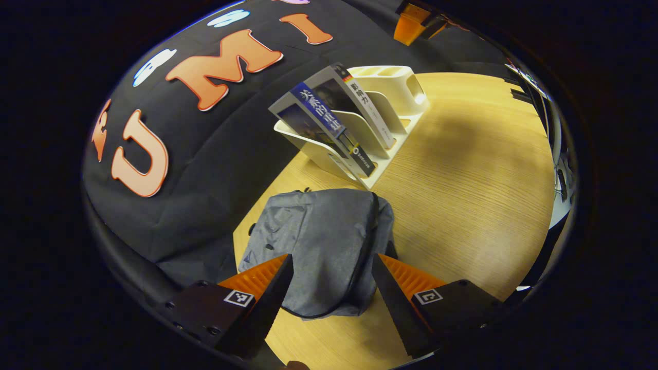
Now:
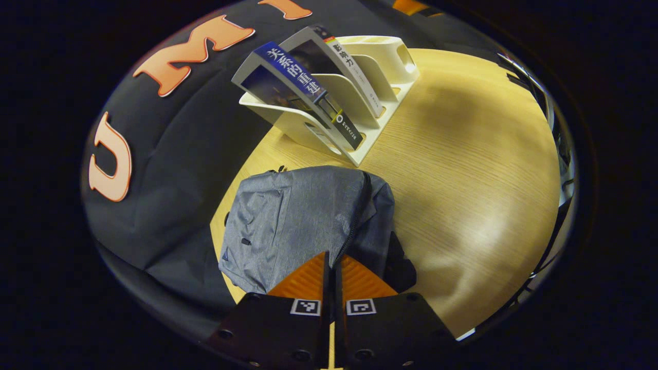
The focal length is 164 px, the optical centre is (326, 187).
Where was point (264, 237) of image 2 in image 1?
[286, 243]
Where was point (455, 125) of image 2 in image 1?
[453, 153]
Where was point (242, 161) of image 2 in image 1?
[271, 179]
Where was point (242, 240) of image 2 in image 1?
[266, 245]
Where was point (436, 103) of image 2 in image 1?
[439, 134]
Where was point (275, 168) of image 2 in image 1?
[301, 189]
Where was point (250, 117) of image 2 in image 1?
[280, 140]
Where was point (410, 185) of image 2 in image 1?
[409, 206]
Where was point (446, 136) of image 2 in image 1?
[444, 164]
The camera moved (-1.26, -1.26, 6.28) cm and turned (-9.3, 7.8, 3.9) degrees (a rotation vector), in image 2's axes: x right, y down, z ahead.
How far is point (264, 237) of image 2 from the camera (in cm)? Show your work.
Match in image 1: (286, 243)
Lens distortion: too large to triangulate
Estimated depth ≈ 25.4 cm
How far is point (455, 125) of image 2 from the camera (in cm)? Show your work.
Match in image 1: (453, 153)
Lens distortion: too large to triangulate
Estimated depth ≈ 19.5 cm
